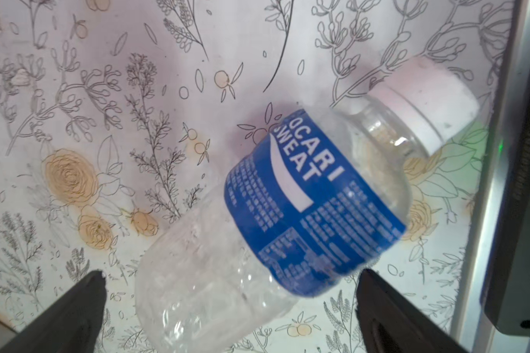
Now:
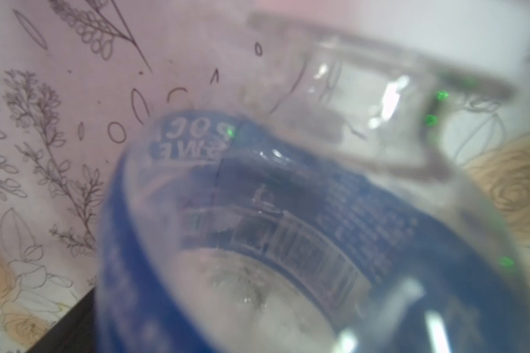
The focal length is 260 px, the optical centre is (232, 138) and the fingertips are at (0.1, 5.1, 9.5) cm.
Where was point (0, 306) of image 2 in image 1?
[81, 209]
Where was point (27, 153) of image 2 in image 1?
[130, 101]
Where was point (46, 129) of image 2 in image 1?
[144, 87]
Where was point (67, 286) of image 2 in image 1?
[130, 195]
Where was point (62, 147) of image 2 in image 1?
[151, 98]
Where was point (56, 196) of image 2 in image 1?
[140, 130]
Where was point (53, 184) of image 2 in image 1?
[140, 121]
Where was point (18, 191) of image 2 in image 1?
[118, 124]
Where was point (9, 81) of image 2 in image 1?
[132, 59]
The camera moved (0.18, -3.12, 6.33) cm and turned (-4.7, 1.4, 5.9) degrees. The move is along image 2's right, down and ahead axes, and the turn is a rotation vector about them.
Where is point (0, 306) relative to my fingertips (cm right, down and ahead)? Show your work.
Same point in image 1: (81, 209)
Lens distortion: small
Without the rotation = (81, 209) rotated by (4.7, -1.4, -5.9) degrees = (83, 203)
Parallax in y = 203 − 306 = -103 px
Pixels from centre = 203 − 138 = 65 px
Depth = (focal length × move down − pixels from centre × move ahead) / parallax = (260 × (-3.12) − 65 × 6.33) / (-103) = (-811.2 − 411.45) / (-103) = -1222.65 / (-103) = 11.9 cm
Right of the camera ≈ -10.7 cm
Down from the camera ≈ 7.3 cm
From the fingertips = (right, down, depth) − fingertips = (-10.7, 7.3, 11.9) − (0.1, 5.1, 9.5) = (-10.8, 2.2, 2.4) cm
Would closing now pinch that exact spot? no
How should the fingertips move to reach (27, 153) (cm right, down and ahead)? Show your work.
Same point in image 1: (130, 101)
Lens distortion: small
Without the rotation = (130, 101) rotated by (4.7, -1.4, -5.9) degrees = (117, 90)
Parallax in x = 117 − 27 = 90 px
Pixels from centre = 117 − 232 = -115 px
Depth = (focal length × move right − pixels from centre × move ahead) / parallax = (260 × 0.18 − (-115) × 6.33) / 90 = (46.8 − (-727.95)) / 90 = 774.75 / 90 = 8.6 cm
Right of the camera = (x − centre x) × depth / focal length = (27 − 232) × 8.6 / 260 = -6.8 cm
Down from the camera = (y − centre y) × depth / focal length = (153 − 138) × 8.6 / 260 = 0.5 cm
From the fingertips = (right, down, depth) − fingertips = (-6.8, 0.5, 8.6) − (0.1, 5.1, 9.5) = (-6.9, -4.6, -0.9) cm
Would closing now pinch that exact spot? no
